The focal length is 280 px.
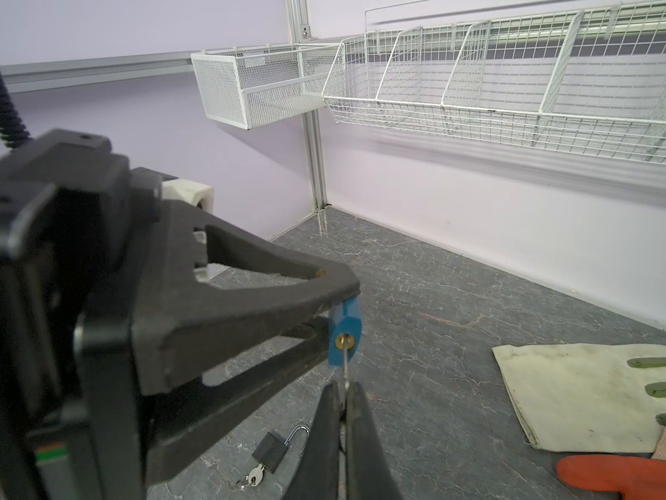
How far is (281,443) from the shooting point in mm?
355

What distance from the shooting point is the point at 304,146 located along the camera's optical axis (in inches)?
31.11

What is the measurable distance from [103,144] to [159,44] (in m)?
0.545

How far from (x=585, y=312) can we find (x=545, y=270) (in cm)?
9.4

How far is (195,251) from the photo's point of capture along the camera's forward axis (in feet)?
0.290

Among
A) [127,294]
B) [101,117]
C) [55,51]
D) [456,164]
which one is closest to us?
[127,294]

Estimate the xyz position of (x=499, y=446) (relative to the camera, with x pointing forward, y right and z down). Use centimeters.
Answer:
(33.2, 19.7, 21.6)

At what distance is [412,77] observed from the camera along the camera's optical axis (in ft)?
1.728

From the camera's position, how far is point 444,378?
40.1 centimetres

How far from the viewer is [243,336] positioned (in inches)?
3.14

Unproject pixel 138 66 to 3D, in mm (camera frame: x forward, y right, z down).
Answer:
(452, -314, -278)

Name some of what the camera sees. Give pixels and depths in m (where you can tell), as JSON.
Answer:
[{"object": "black padlock", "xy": [271, 450], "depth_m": 0.349}, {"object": "thin key", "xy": [346, 368]}]

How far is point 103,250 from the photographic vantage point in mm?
68

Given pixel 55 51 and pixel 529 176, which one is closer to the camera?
pixel 55 51

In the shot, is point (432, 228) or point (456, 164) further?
point (432, 228)

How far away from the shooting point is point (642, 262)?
0.435 metres

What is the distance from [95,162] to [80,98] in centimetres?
51.7

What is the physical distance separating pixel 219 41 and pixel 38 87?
29.7 centimetres
